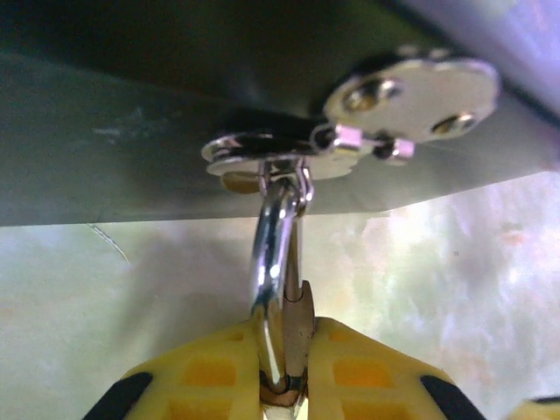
the point at (328, 211) z distance from camera - 130 mm
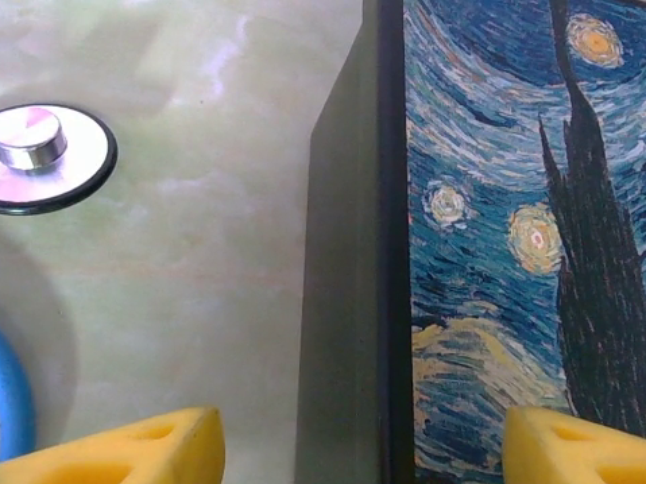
the point at (501, 441) z distance from camera - 93 mm
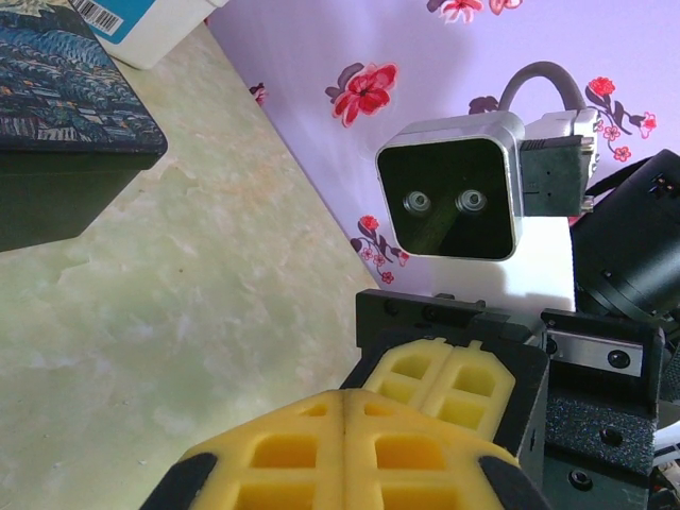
the point at (225, 228) z distance from camera - 385 mm
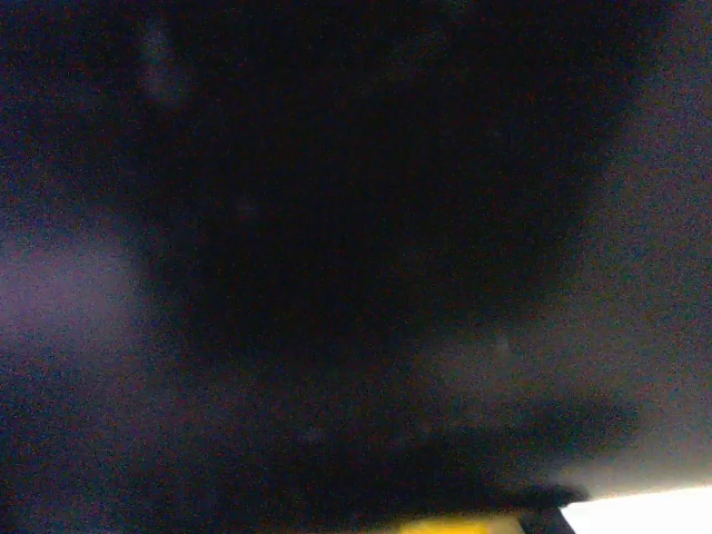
the point at (418, 512) z distance from camera - 44 mm
